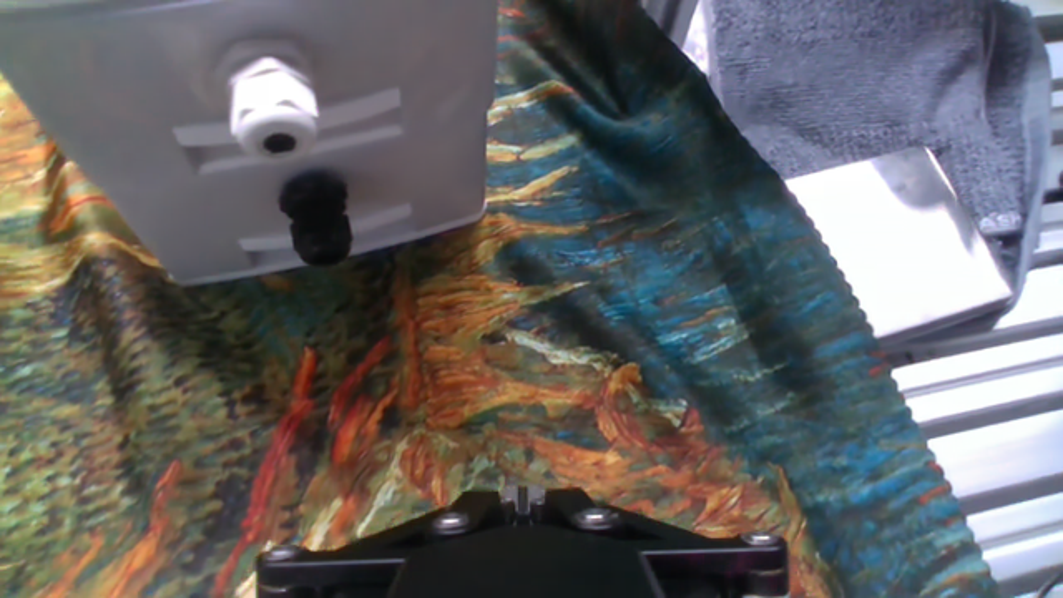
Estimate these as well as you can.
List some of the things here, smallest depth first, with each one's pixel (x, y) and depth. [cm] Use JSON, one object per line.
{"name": "gray plastic junction box", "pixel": [216, 128], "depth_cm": 28.2}
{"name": "colorful patterned cloth", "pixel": [640, 314], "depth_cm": 40.3}
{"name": "white rectangular box", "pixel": [914, 259], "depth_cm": 41.7}
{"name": "gray towel", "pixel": [813, 85], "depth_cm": 45.1}

